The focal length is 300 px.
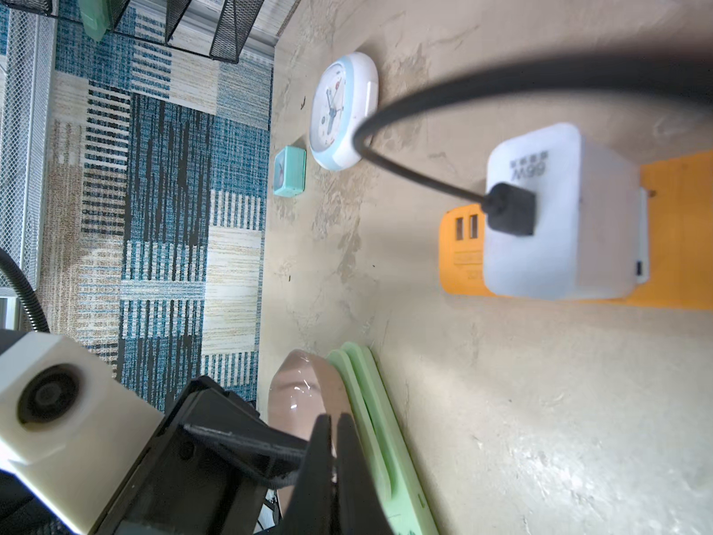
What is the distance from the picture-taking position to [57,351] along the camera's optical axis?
0.104 meters

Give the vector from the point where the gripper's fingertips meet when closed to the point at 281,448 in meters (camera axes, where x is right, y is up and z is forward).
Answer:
(-0.034, -0.039, 0.062)

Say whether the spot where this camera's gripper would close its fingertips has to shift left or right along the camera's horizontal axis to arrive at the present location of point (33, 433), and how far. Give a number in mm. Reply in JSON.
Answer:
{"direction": "left", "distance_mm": 107}

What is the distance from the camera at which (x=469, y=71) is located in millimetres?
221

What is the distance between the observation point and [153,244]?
0.551 meters

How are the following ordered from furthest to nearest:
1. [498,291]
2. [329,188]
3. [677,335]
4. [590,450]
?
[329,188], [590,450], [677,335], [498,291]

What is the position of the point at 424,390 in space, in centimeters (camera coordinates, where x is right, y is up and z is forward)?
(5.3, -9.1, 24.3)

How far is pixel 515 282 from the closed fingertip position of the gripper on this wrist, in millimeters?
75

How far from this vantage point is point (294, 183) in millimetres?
438

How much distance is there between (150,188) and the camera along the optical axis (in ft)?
1.778

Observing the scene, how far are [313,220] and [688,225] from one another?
1.173 feet

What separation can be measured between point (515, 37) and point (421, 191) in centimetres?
10.6

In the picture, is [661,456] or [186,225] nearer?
[661,456]

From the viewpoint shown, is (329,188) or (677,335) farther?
(329,188)

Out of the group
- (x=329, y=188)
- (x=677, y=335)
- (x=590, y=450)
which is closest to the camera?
(x=677, y=335)

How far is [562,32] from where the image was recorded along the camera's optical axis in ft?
0.566

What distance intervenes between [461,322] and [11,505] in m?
0.273

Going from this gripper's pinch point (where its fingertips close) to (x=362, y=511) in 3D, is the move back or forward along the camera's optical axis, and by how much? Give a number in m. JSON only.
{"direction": "back", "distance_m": 0.034}

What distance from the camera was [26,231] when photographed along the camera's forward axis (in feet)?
1.391

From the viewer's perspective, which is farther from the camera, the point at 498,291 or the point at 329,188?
the point at 329,188

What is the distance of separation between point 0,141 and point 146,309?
1.039 feet

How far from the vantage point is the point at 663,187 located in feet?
0.378

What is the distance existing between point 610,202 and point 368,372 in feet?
0.699

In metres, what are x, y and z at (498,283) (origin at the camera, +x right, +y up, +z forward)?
(0.049, -0.005, 0.109)

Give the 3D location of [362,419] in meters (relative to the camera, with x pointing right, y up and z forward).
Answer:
(0.004, -0.116, 0.248)

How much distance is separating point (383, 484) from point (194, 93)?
2.235ft

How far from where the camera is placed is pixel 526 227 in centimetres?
9.8
